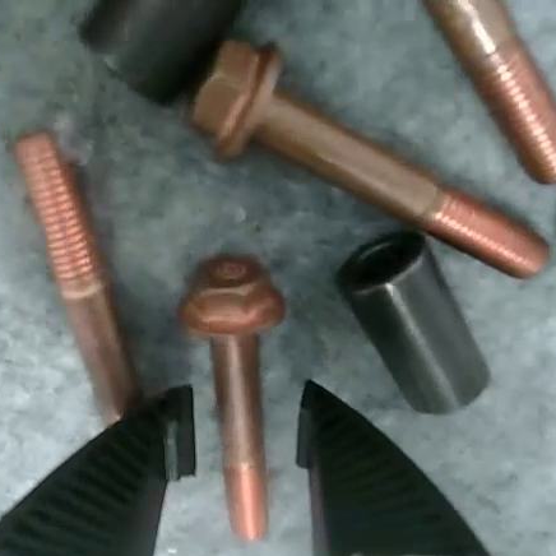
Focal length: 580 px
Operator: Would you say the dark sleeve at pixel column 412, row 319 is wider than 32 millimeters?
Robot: No
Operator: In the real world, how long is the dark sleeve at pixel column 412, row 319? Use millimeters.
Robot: 36
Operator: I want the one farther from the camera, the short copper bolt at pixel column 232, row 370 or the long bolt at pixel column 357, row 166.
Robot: short copper bolt
